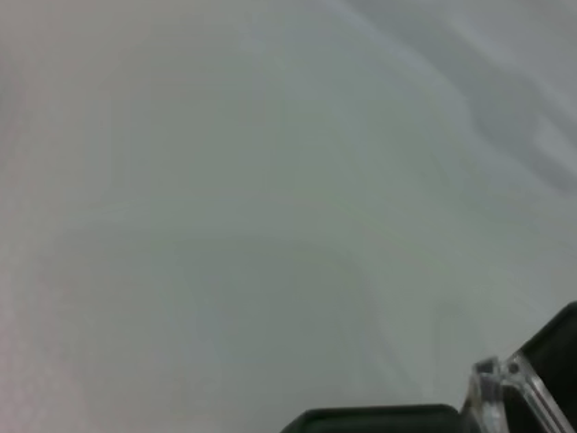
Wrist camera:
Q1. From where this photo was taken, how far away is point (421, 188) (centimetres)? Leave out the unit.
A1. 35

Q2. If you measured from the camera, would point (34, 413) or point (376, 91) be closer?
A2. point (34, 413)

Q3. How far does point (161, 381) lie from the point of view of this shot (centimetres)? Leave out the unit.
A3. 21

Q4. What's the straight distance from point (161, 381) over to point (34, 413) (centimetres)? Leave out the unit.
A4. 3

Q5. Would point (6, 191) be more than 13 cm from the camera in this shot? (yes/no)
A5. Yes.

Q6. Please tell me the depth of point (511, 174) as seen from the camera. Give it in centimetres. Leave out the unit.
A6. 40

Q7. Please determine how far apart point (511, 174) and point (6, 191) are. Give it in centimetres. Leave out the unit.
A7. 26

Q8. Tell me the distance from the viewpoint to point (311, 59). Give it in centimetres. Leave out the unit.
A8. 36

